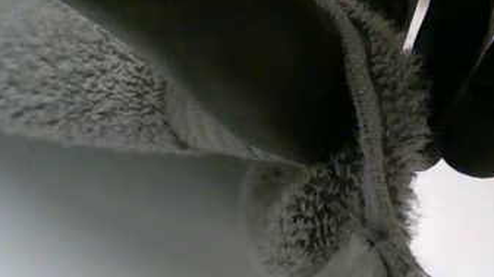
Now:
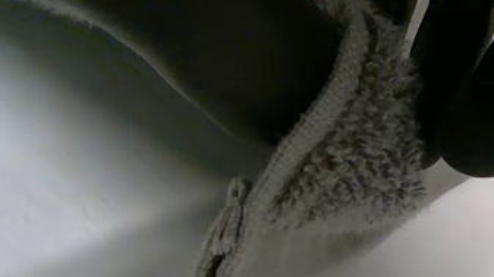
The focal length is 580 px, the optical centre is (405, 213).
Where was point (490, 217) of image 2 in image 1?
out of view
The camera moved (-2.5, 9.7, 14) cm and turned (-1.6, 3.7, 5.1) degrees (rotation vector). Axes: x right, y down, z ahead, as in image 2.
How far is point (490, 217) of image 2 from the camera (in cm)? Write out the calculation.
Match in image 1: out of view, so can't triangulate
Depth ≈ 28.3 cm
